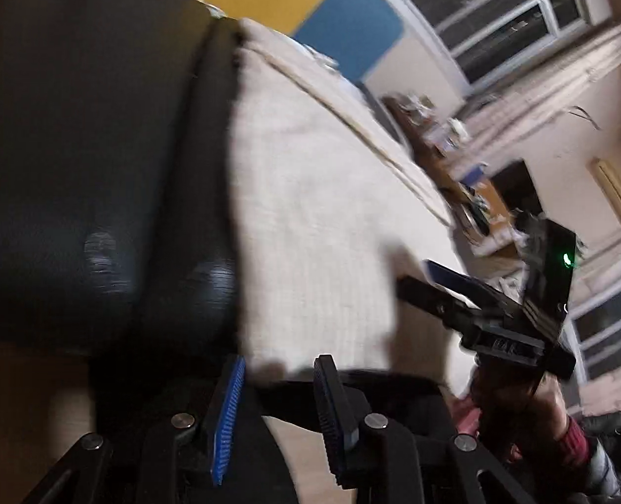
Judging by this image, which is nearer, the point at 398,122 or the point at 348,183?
the point at 348,183

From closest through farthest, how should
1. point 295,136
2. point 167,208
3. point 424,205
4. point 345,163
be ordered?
point 167,208 → point 295,136 → point 345,163 → point 424,205

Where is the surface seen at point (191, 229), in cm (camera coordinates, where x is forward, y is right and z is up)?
(13.1, -5.3, 1.1)

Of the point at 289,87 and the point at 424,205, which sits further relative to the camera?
the point at 424,205

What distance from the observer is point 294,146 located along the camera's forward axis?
21.9 centimetres

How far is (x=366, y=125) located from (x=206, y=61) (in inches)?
9.36

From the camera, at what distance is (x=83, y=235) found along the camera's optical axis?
94mm

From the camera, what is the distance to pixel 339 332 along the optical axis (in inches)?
6.09

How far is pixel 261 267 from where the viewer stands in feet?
0.447

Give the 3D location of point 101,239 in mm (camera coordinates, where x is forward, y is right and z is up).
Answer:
(99, -82, 7)

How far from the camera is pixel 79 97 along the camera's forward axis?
0.397 ft

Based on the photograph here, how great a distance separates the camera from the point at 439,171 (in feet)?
4.551

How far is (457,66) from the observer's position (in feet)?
4.873

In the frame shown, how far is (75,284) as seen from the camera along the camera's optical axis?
8.6cm

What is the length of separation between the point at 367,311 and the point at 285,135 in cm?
13.9

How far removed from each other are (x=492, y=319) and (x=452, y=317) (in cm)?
4.0

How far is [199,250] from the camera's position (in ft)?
0.415

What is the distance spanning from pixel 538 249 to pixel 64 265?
283 mm

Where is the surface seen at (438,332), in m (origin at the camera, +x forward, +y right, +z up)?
(0.241, 0.113, -0.067)

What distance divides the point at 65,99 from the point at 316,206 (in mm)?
170

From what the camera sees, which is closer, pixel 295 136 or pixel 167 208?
pixel 167 208

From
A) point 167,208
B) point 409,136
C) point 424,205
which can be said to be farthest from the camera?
point 409,136

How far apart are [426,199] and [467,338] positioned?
36.4cm
